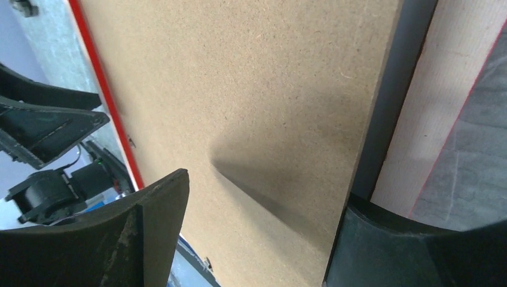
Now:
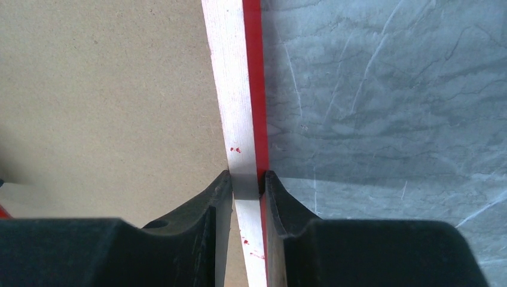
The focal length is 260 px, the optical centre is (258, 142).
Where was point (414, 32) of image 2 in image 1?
out of view
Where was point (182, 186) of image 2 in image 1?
hidden
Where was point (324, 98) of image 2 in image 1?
[486, 219]
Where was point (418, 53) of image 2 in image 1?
out of view
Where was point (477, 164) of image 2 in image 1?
out of view
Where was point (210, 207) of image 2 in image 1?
on the gripper
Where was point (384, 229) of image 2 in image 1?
on the gripper
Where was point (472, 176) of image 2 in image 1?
out of view
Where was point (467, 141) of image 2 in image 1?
out of view
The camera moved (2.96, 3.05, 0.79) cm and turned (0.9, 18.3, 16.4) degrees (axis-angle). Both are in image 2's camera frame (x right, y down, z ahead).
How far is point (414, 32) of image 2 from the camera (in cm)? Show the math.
Match in image 1: out of view, so can't triangulate
Depth ≈ 9.4 cm
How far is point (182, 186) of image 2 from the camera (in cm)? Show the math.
Match in image 1: hidden, so can't triangulate
Depth ≈ 18.8 cm
